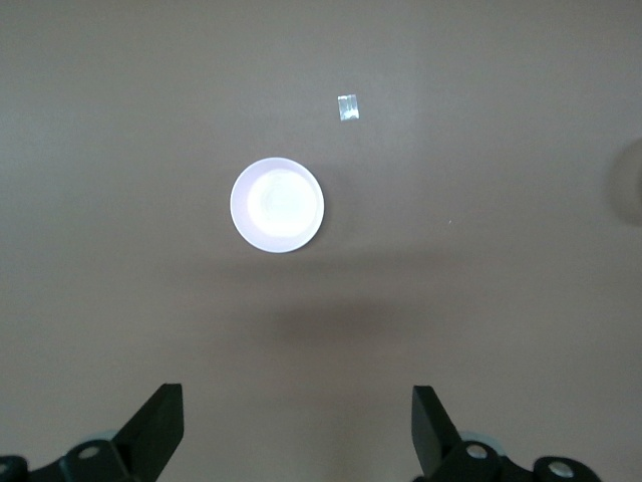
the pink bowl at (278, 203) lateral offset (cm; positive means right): -5.3
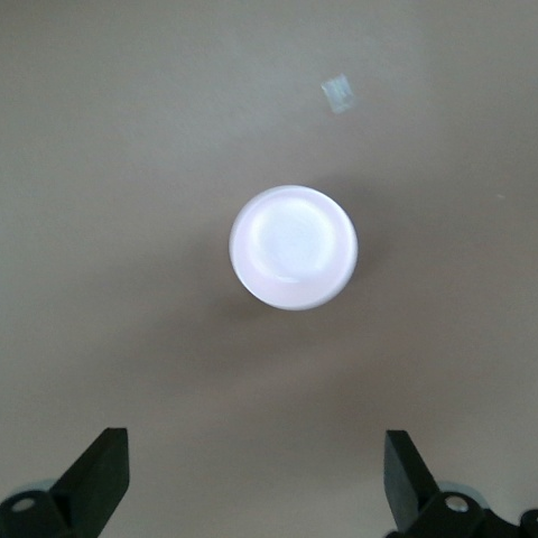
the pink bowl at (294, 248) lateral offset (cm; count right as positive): 1.8
